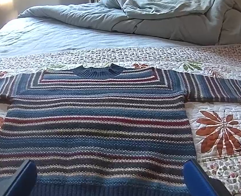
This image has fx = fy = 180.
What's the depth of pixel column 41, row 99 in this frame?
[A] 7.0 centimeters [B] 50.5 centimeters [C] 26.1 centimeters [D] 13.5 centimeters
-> [B]
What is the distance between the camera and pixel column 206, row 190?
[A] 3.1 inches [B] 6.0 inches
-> [A]
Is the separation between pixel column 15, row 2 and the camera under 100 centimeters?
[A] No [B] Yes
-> [A]
